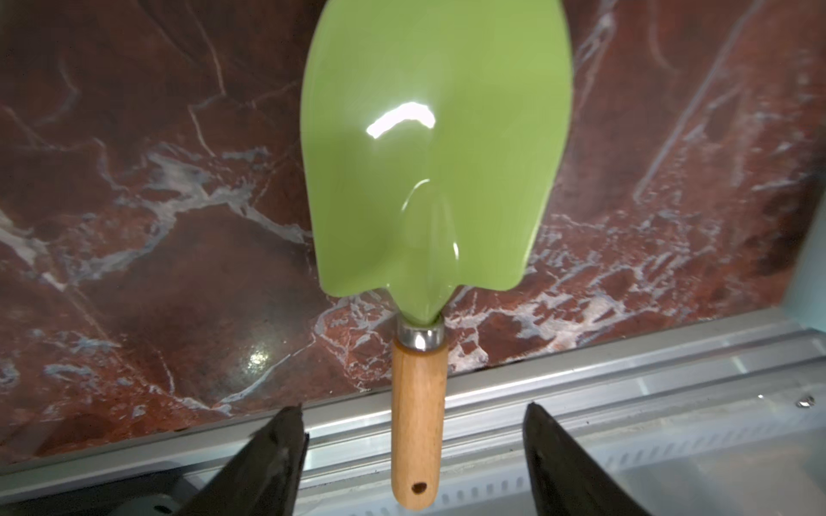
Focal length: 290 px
Q: Work out where to send the fingers, relative to themselves, to reach the shovel. A rough figure will do. Use a full sentence.
A: To land the fingertips on the shovel, translate the gripper 6 millimeters right, 90 millimeters up and 19 millimeters forward.
